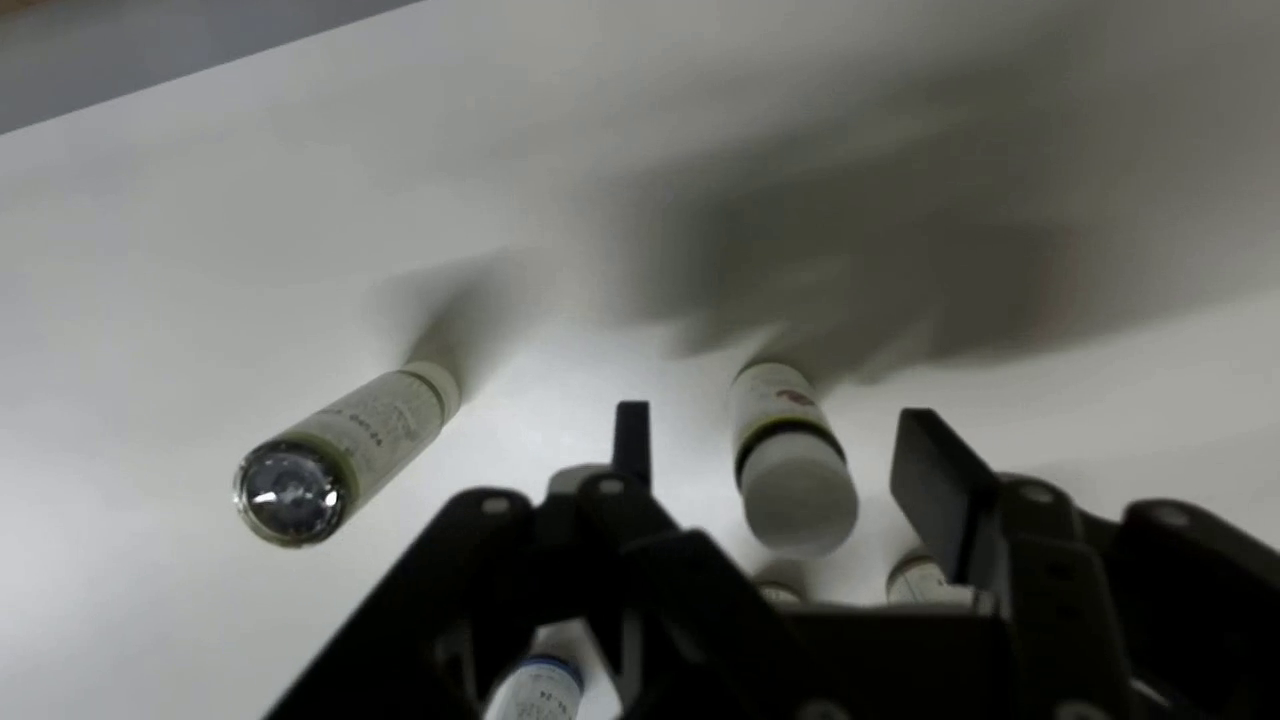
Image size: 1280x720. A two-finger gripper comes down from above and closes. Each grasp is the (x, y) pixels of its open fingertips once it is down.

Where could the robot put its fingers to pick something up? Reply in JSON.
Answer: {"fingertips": [[294, 370], [416, 522]]}

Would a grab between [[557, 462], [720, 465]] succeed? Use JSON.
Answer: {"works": false, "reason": "finger_hits_object"}

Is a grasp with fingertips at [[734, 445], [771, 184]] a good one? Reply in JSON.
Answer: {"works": false, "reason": "finger_hits_object"}

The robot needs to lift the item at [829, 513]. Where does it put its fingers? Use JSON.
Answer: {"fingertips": [[690, 473], [883, 424]]}

